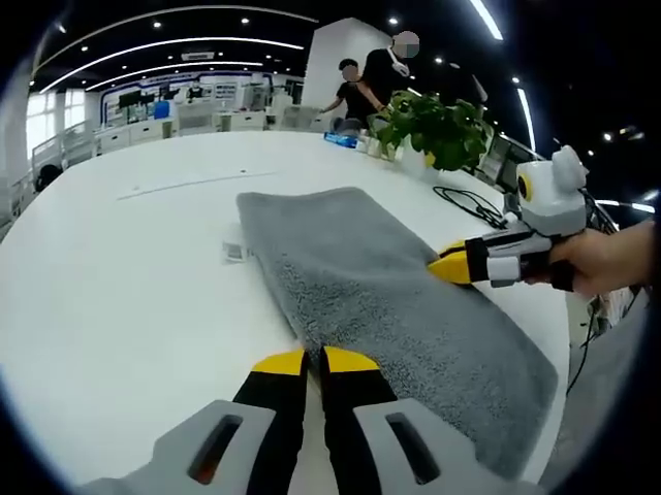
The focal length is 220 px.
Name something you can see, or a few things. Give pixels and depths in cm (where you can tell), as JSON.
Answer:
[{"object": "white table", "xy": [124, 278]}, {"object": "black cable", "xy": [469, 204]}, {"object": "potted plant", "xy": [439, 129], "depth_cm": 47.7}, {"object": "small tag", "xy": [234, 252], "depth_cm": 18.8}, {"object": "grey towel", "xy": [383, 299], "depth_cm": 14.9}]

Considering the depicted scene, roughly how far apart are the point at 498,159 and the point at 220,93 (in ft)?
25.347

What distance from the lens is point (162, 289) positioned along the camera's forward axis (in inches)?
5.40

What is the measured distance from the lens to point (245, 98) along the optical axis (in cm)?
255.2

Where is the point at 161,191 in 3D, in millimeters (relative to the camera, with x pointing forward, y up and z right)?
(264, 93, -254)

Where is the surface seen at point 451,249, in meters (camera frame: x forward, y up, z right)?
(0.211, 0.002, 0.138)

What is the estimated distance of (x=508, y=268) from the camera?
5.44 inches

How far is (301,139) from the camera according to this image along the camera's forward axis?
0.751 m

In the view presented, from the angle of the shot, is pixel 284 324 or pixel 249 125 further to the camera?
pixel 249 125

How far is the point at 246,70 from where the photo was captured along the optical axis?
434.5cm

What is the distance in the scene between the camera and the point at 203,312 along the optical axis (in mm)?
133

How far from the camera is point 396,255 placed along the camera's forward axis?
196mm

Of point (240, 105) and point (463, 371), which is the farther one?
point (240, 105)

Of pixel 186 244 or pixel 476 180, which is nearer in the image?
pixel 186 244

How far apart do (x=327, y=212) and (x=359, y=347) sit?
0.146 metres

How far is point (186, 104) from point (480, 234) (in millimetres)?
2840

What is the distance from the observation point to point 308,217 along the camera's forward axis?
0.703ft

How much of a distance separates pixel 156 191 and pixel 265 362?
1.071ft
